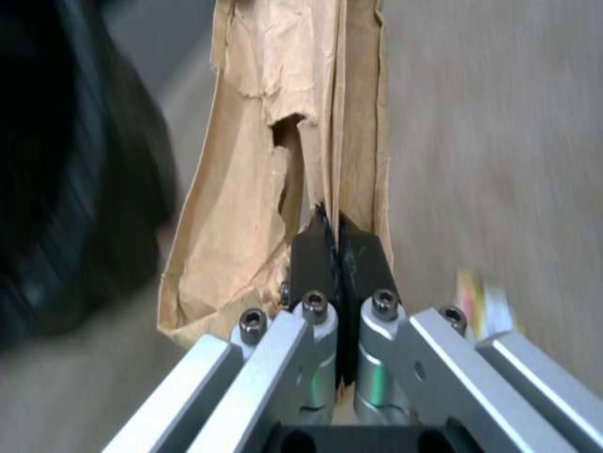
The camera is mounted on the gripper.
**Range to the spot at pixel (26, 377)?**
about 526 mm

**Which lies at the greater depth: the spot at pixel (338, 232) or the spot at pixel (543, 302)?**
the spot at pixel (543, 302)

**i need the depth for the spot at pixel (44, 387)**
about 504 mm

**Tell me: the spot at pixel (151, 58) or the spot at pixel (460, 119), which is nearer the camera?**
the spot at pixel (460, 119)

**Find the distance between the spot at pixel (147, 19) and the camera.**
about 810 mm

**I need the actual distance from the spot at pixel (44, 387) to the spot at pixel (460, 119), not the on-screen one.**
about 781 mm

**Straight-line distance, the spot at pixel (338, 232) to the spot at pixel (543, 302)?**
about 363 mm

**Quick check: how far is the spot at pixel (151, 58) from the spot at pixel (26, 377)?**
about 621 mm

